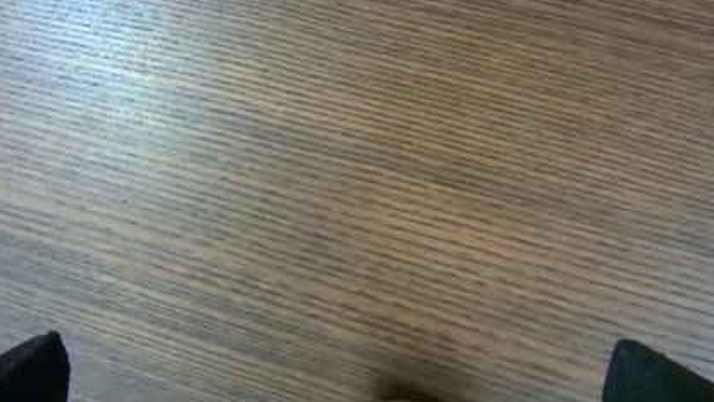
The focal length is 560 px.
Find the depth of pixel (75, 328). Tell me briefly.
Seen from the camera, pixel (75, 328) lies at a depth of 0.187 m.

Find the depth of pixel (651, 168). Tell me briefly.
Seen from the camera, pixel (651, 168) lies at a depth of 0.168 m.

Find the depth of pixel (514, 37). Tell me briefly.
Seen from the camera, pixel (514, 37) lies at a depth of 0.169 m.

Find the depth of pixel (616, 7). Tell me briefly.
Seen from the camera, pixel (616, 7) lies at a depth of 0.166 m.

